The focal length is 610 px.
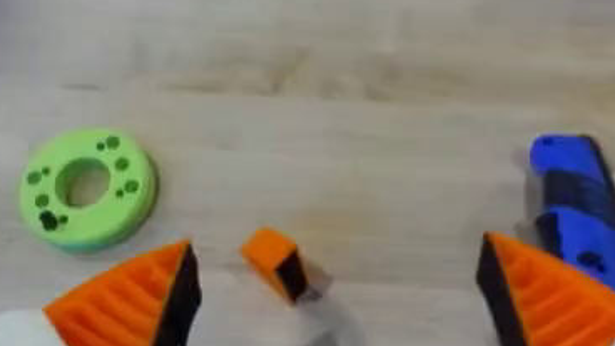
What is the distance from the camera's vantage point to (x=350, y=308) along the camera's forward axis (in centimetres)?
38.8

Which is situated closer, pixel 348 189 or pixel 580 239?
pixel 580 239

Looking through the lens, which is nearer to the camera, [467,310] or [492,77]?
[467,310]

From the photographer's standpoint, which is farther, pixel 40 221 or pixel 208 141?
pixel 208 141

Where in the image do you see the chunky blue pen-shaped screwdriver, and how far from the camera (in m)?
(582, 211), 0.366 m

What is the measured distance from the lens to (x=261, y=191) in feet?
1.401

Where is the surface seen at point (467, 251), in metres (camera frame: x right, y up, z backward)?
(0.105, -0.052, -0.397)

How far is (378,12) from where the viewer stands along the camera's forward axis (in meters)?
0.485

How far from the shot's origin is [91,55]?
1.598 feet

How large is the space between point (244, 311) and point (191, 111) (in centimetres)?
15.7

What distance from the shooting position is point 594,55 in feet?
1.487

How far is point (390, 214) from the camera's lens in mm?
412

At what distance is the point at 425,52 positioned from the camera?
466 millimetres

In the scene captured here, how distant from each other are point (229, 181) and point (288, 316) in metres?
0.105

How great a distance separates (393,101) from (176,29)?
182 millimetres

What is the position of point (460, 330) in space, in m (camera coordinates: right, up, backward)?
(0.096, -0.099, -0.376)

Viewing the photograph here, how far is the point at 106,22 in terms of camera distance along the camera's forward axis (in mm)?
500

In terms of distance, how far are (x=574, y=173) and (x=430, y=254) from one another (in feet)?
0.340
